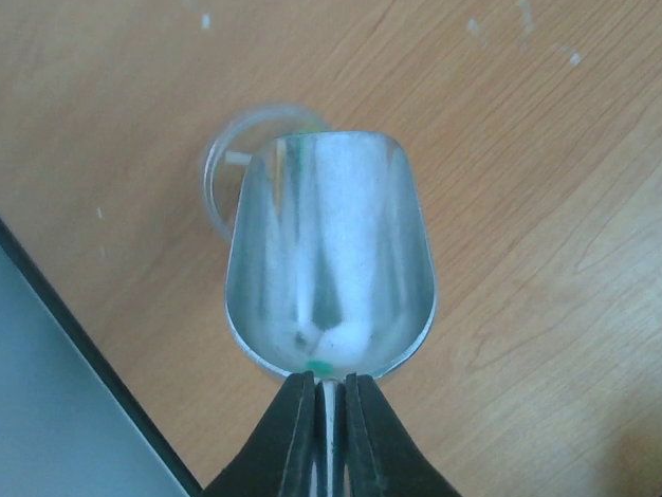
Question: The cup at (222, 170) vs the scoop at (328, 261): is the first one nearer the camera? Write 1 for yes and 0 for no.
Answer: 0

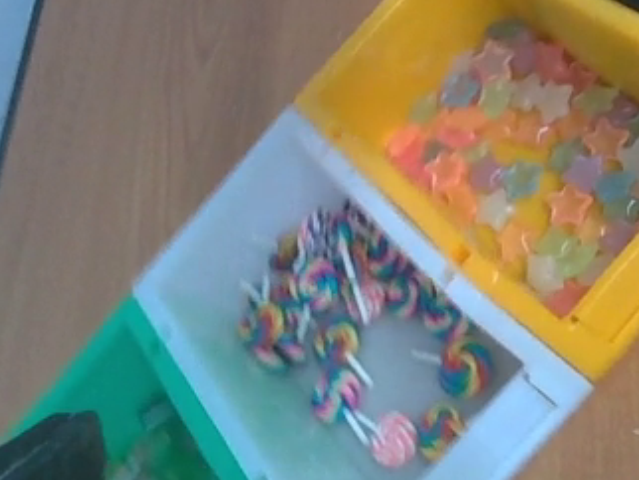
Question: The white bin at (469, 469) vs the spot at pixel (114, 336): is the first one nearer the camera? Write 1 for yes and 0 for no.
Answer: 1

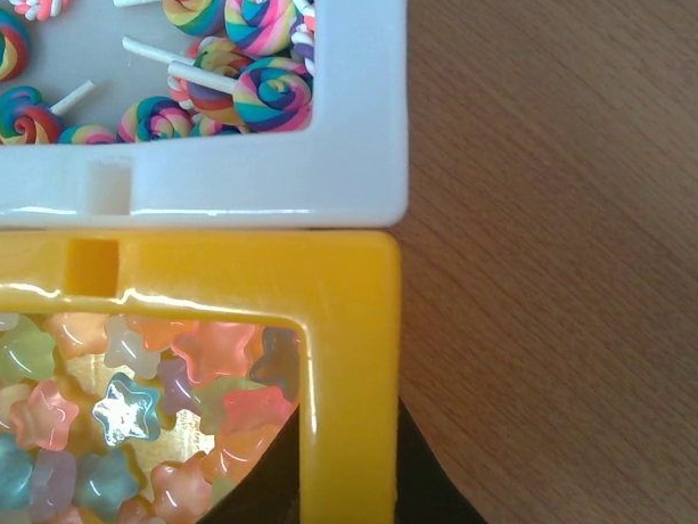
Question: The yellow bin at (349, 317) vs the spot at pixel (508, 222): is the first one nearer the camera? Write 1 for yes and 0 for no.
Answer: 1

